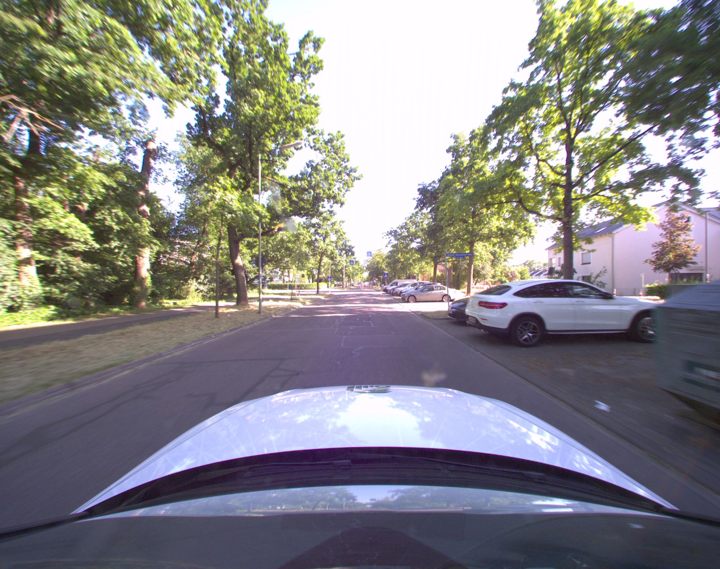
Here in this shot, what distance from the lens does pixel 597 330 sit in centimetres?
646

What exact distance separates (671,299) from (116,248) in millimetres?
17801

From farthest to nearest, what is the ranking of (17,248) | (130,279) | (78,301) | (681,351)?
(130,279) > (78,301) > (17,248) > (681,351)

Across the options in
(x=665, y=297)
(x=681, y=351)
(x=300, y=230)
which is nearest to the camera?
(x=681, y=351)

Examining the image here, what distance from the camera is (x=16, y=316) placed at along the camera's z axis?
9.91 m

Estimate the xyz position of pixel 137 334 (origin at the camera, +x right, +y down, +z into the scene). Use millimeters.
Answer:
(-6587, 1476, 7809)

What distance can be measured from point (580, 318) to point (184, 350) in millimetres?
9788

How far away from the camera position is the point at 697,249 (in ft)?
75.2

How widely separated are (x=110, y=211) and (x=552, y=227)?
22.3 metres

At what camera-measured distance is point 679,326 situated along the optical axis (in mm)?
2972

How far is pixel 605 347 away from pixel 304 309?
14.5m

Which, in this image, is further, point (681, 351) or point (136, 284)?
point (136, 284)

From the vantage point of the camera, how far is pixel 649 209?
12713 millimetres

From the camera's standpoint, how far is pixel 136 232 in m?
13.8

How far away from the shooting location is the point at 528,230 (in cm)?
2052

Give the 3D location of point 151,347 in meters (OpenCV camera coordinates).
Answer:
(-5.18, 1.53, 6.53)

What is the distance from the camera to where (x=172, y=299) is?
2112cm

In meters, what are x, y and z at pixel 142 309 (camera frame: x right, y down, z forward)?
(-11.62, 1.37, 14.09)

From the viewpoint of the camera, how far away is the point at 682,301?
2.98m

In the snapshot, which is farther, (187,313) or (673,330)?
(187,313)

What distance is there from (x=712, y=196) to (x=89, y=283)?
2577 cm

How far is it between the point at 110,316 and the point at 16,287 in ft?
9.39

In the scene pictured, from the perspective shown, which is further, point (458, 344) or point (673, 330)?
point (458, 344)
